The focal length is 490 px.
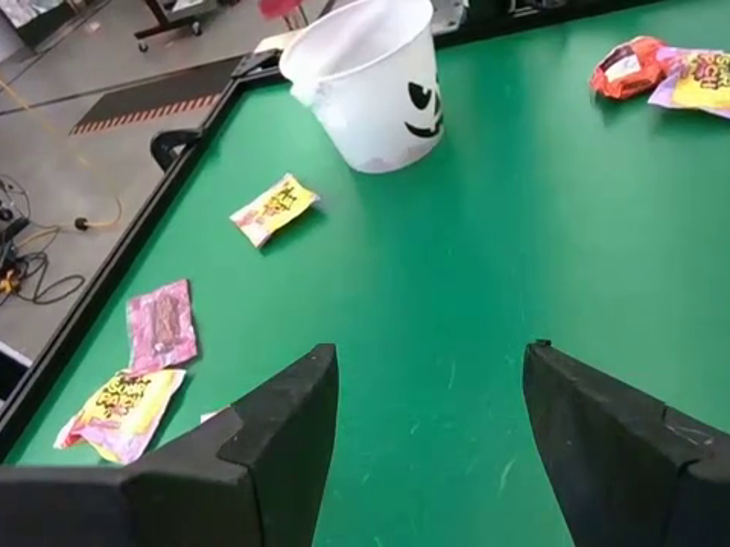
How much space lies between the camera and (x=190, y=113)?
2963mm

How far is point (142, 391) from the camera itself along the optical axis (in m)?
0.40

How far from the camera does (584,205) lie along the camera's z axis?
37.3 centimetres

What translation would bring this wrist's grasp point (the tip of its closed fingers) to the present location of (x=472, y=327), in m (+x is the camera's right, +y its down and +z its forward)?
(0.060, 0.018, 0.232)

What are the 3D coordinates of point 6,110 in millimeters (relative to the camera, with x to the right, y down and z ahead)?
(-3033, -1386, 4292)

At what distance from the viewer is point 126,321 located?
482 mm

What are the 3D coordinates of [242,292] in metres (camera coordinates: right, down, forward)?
(-0.110, 0.017, 0.449)

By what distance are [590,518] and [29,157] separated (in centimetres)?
416.3

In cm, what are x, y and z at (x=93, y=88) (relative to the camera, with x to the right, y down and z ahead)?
(-209.4, -142.7, 388.7)

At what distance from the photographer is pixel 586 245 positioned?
0.35 metres

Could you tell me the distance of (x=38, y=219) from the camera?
2.79m

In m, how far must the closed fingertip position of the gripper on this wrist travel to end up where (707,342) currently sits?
0.25

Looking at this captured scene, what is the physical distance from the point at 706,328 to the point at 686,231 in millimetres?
78

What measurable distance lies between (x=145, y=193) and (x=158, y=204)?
85.16 inches

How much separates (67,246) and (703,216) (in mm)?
2733

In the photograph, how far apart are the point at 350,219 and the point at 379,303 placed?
10.9cm

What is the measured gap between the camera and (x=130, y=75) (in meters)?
3.78

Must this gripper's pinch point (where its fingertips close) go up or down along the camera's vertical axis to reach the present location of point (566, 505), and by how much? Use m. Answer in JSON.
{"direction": "down", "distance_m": 0.022}

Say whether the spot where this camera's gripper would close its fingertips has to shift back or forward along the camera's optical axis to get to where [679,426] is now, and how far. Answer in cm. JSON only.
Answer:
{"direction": "back", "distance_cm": 4.3}

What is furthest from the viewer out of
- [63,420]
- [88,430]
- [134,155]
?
[134,155]

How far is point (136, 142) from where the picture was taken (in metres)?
2.98

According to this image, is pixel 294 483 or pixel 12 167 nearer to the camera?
pixel 294 483

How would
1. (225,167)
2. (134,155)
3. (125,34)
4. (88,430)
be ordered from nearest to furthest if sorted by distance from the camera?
(88,430)
(225,167)
(134,155)
(125,34)

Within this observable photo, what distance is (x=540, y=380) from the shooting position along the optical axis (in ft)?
0.31

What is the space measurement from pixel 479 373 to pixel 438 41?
0.46 metres

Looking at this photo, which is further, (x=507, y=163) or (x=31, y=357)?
(x=31, y=357)
